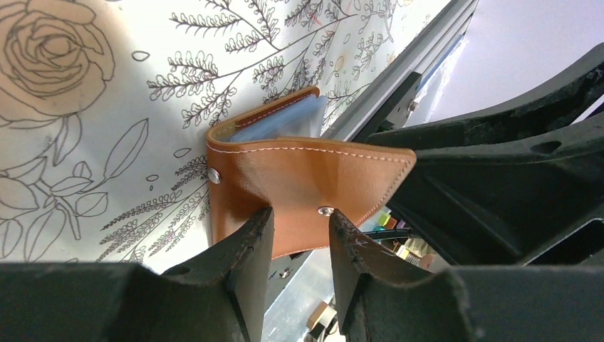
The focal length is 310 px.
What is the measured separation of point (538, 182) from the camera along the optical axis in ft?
0.378

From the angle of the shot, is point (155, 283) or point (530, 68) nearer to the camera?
point (155, 283)

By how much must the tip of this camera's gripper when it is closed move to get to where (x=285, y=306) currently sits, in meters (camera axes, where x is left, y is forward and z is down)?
(0.018, 0.196, 0.131)

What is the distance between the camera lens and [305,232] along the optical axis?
0.522ft

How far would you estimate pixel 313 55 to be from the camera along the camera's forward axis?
5.79 inches

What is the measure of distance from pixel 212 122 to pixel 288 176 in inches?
1.45

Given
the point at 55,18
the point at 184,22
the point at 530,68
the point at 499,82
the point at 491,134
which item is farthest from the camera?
the point at 499,82

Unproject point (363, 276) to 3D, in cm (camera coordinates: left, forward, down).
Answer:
(-1.3, 6.8, 2.3)

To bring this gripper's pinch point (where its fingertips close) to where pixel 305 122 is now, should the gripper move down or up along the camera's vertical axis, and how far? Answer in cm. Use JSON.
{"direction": "up", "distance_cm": 4.5}

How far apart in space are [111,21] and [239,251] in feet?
0.216

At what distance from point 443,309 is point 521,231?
12.0cm

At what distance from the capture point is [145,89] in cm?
8.5

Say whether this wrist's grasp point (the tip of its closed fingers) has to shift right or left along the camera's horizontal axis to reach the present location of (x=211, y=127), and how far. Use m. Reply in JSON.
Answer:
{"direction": "left", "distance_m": 0.032}

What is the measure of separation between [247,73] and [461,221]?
112 mm

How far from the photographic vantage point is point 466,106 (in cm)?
54.9

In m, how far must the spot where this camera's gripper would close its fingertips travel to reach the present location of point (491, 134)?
0.106

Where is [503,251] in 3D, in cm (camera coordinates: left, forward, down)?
(-8.5, 13.0, 3.3)

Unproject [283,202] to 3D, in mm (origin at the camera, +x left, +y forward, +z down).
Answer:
(9, 139, 13)

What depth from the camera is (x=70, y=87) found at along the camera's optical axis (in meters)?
0.070

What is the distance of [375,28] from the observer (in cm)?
19.2

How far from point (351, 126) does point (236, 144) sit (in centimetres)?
14.6

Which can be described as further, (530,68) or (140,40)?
(530,68)

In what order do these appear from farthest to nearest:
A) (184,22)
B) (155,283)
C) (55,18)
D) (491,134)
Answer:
(491,134) → (184,22) → (55,18) → (155,283)

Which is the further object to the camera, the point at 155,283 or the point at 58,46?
the point at 58,46

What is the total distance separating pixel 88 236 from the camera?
0.093 meters

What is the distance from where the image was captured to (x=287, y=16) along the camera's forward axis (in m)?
0.119

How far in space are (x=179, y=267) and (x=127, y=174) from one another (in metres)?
0.039
